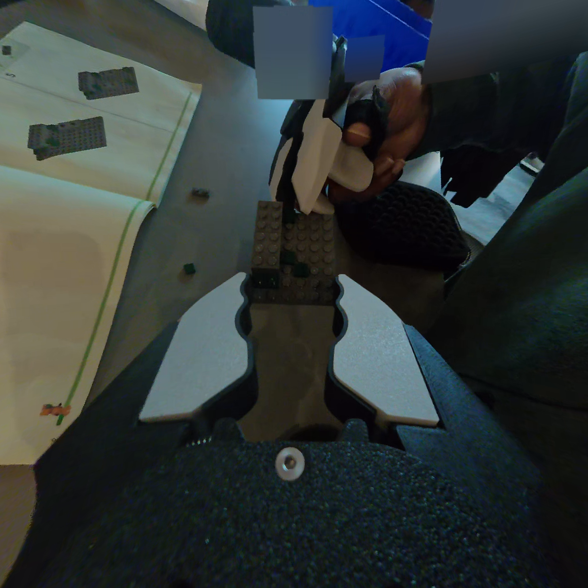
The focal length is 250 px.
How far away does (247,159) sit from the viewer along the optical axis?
285 millimetres

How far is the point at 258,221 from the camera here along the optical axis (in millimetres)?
147

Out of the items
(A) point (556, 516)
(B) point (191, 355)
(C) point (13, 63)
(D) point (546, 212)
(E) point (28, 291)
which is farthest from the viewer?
(C) point (13, 63)

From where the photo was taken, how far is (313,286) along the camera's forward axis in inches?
5.62

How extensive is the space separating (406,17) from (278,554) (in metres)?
0.866

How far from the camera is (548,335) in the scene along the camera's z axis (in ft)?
0.522

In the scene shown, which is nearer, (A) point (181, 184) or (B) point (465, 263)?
(A) point (181, 184)

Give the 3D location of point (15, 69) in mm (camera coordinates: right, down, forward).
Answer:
(-261, -210, 231)

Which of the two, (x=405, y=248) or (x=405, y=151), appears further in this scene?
(x=405, y=248)

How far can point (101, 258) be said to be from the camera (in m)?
0.173

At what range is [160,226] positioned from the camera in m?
0.216

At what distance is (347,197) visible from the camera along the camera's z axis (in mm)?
230

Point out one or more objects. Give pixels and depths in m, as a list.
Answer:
- open instruction booklet (63, 203): 0.175 m
- small dark green brick (189, 269): 0.205 m
- small grey brick (200, 193): 0.240 m
- grey worktop (216, 133): 0.285 m

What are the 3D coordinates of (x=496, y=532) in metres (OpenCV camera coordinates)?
(0.034, 0.040, 0.041)

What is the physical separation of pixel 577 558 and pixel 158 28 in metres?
0.620

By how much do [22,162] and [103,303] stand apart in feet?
0.463

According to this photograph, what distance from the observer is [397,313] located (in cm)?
26.3

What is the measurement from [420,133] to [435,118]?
16 mm
